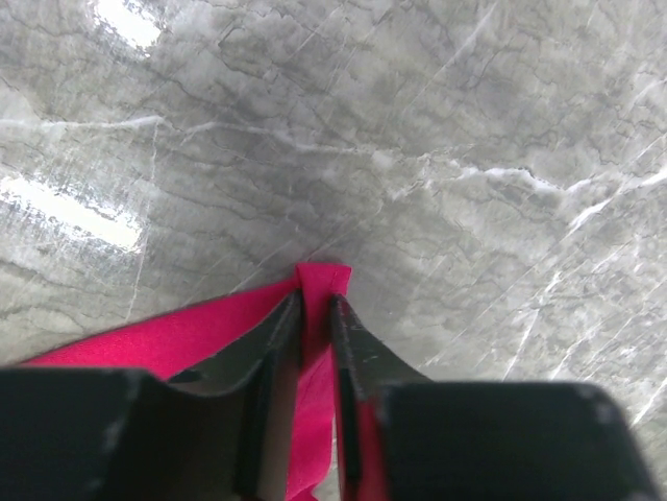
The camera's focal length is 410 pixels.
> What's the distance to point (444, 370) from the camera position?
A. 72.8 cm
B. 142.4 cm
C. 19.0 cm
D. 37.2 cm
C.
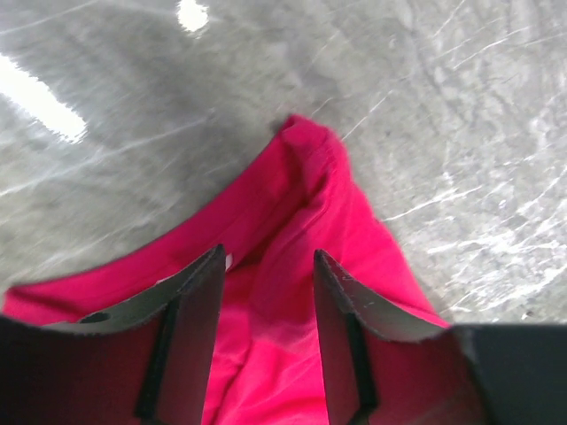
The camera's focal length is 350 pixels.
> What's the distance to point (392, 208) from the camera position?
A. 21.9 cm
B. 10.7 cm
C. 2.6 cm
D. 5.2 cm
A.
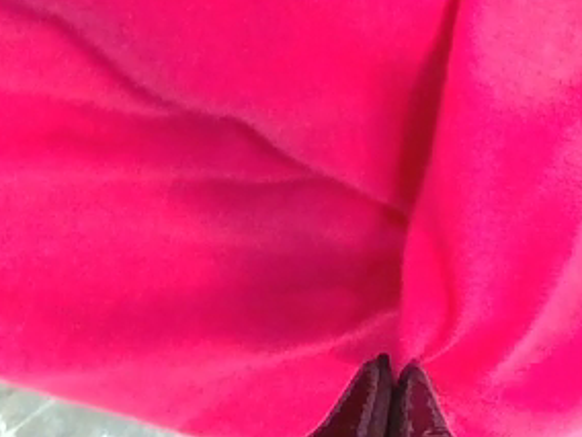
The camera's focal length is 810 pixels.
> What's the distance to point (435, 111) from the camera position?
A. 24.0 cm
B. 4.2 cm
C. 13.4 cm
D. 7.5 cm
C.
